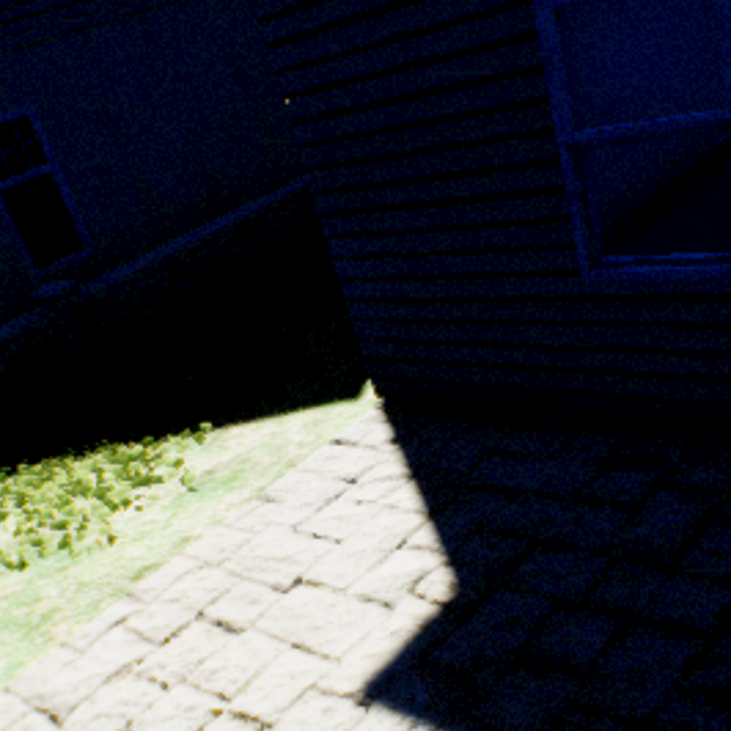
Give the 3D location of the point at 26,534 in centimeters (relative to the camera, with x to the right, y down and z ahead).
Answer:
(-263, 133, 662)

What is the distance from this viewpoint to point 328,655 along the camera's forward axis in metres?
4.35

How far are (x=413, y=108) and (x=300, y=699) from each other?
3.60 metres

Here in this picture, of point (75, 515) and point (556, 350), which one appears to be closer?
point (556, 350)

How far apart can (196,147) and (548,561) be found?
11.0 m

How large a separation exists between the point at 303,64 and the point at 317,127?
41 centimetres

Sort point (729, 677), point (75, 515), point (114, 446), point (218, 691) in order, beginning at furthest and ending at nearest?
point (114, 446)
point (75, 515)
point (218, 691)
point (729, 677)

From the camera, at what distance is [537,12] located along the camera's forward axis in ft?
16.0

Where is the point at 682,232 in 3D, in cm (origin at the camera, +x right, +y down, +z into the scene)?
(301, -121, 869)

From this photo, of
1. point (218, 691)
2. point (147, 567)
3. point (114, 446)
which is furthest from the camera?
point (114, 446)

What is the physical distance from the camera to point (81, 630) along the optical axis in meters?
5.22

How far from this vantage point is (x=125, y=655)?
4.85m

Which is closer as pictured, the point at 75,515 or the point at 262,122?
the point at 75,515

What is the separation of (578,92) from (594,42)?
54cm

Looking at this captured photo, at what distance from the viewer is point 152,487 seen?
6847mm

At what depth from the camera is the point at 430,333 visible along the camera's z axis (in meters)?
6.46

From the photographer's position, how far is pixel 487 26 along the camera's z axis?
5108 mm

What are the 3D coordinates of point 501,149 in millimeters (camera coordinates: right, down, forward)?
(791, -1228, 5396)

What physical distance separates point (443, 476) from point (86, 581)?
8.23ft

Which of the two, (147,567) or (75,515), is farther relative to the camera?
(75,515)

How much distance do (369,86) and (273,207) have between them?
677cm

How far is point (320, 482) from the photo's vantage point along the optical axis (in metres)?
6.12

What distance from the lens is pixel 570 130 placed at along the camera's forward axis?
5045mm
